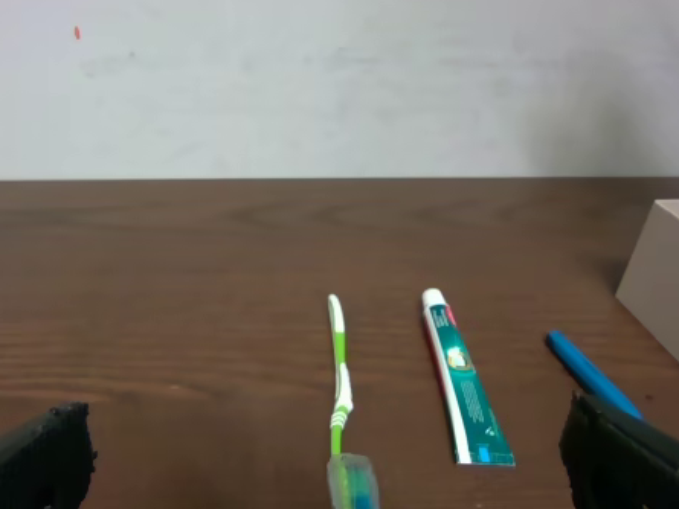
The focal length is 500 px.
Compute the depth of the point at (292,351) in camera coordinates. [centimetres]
35.4 centimetres
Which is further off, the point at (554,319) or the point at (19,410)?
The point at (554,319)
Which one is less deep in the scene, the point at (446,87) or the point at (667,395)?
The point at (667,395)
